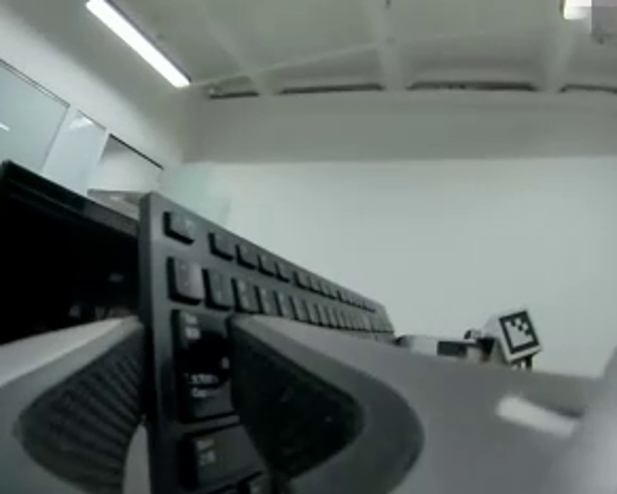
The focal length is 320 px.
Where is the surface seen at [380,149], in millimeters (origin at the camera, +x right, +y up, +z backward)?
(702, 874, -3053)

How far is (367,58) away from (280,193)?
161.5 centimetres

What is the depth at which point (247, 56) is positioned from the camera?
2.953 metres

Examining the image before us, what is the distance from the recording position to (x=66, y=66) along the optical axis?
1.912m

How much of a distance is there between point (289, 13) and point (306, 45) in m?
0.445

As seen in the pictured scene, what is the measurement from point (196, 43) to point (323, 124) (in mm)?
1669

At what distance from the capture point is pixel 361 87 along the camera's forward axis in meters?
3.322

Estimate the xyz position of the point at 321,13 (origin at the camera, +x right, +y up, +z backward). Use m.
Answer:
(0.263, 2.004, -2.464)

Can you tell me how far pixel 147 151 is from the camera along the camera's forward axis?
3040 millimetres

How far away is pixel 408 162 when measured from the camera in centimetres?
295.9

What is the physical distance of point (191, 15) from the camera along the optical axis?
248.5cm

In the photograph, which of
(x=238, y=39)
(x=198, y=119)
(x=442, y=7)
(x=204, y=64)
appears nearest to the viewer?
(x=442, y=7)

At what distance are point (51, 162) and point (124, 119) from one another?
0.940 meters

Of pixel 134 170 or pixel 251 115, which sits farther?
pixel 251 115

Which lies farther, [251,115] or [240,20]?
[251,115]

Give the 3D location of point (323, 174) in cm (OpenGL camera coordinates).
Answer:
(16.0, 67.8, -313.8)

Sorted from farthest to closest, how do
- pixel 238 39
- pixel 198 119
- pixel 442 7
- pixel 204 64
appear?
pixel 198 119 > pixel 204 64 > pixel 238 39 > pixel 442 7

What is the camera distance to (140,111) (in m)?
2.839

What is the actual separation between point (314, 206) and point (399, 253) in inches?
33.47

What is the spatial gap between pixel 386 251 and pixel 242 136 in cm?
196.9

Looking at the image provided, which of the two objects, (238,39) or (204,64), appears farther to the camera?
(204,64)

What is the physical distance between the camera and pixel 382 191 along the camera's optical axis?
117.14 inches

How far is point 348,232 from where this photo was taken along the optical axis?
2982 mm
